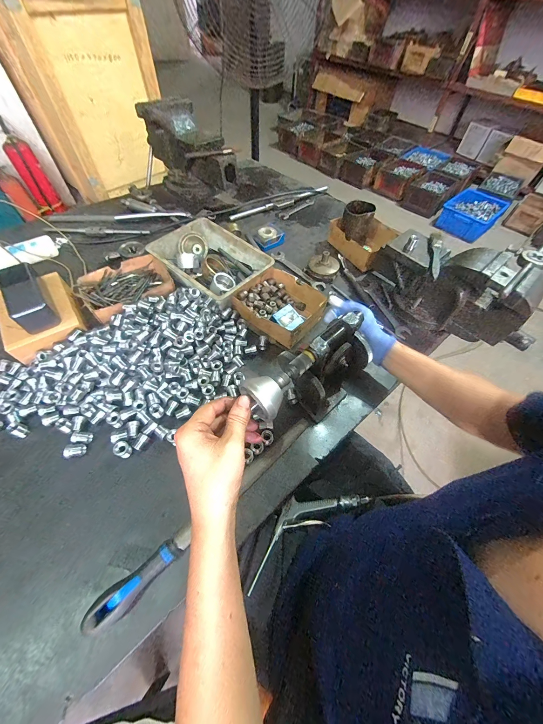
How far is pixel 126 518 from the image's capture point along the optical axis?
37.8 cm

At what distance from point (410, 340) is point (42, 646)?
71.1 centimetres

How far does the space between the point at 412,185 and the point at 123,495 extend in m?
2.674

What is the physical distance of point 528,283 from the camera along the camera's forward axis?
460 mm

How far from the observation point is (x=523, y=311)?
1.519 ft

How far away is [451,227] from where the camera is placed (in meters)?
1.923

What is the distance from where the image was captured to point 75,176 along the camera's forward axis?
5.497ft

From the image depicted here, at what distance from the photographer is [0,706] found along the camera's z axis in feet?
0.884

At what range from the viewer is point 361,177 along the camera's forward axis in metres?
2.343

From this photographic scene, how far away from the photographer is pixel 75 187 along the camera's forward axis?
1816 mm

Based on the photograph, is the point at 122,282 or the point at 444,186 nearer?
the point at 122,282

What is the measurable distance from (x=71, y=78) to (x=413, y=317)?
1.994 metres

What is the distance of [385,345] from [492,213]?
89.69 inches

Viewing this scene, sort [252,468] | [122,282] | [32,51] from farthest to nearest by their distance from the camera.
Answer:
[32,51], [122,282], [252,468]

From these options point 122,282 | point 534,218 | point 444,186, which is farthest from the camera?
point 444,186

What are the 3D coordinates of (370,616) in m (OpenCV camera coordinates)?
(0.114, 0.291, 0.307)

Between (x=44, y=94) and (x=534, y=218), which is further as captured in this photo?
(x=534, y=218)

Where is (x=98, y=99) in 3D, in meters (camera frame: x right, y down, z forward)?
(-0.929, -1.403, 1.437)

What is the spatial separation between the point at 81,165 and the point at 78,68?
1.393ft

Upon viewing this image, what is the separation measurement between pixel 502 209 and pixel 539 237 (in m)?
0.325

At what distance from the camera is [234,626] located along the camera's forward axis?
21.8cm

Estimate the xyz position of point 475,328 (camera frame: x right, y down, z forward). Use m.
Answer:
(0.415, -0.068, 0.546)

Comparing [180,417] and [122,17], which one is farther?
[122,17]
